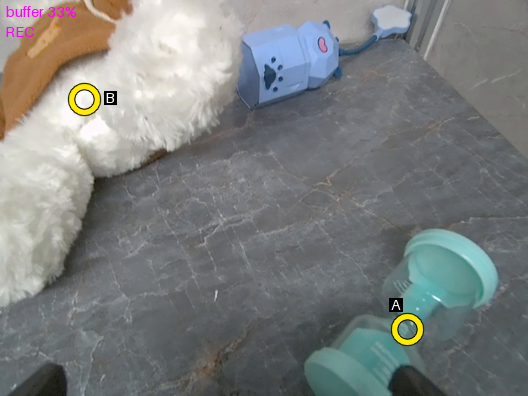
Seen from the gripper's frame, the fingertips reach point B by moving 8.9 cm to the left, 4.1 cm up and 14.9 cm forward.
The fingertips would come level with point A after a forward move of 4.4 cm.
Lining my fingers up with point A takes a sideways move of 8.1 cm to the right.
